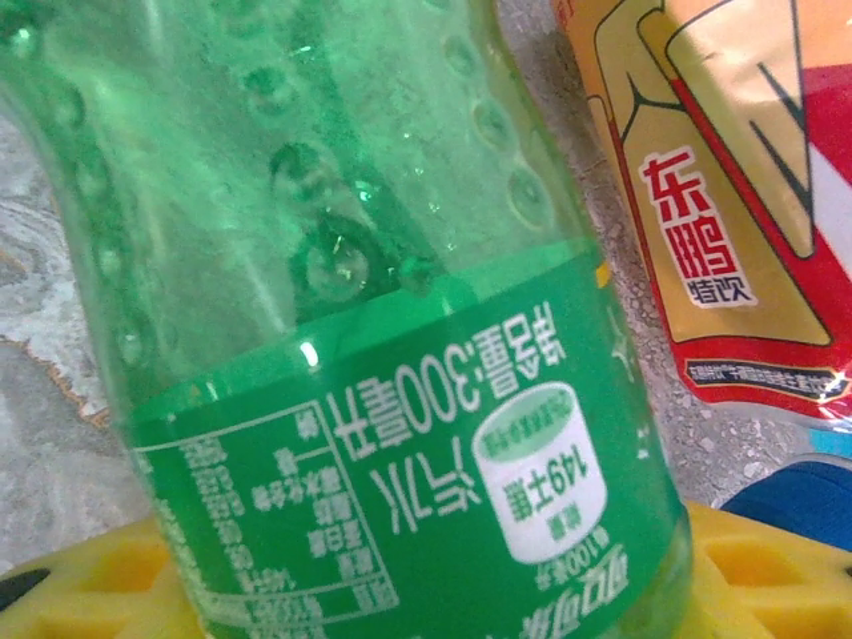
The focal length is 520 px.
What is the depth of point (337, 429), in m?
0.048
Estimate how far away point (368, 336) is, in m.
0.048
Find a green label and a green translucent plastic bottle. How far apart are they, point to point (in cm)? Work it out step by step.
Green label: at (459, 479), depth ~ 4.8 cm
Green translucent plastic bottle: at (368, 360), depth ~ 4.8 cm
Offset in the image plane ~ 1.4 cm
Depth offset = 4.8 - 4.8 = 0.0 cm
Distance = sqrt(offset in the image plane**2 + depth offset**2) = sqrt(1.4**2 + 0.0**2) = 1.4 cm
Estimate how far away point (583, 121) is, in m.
0.118
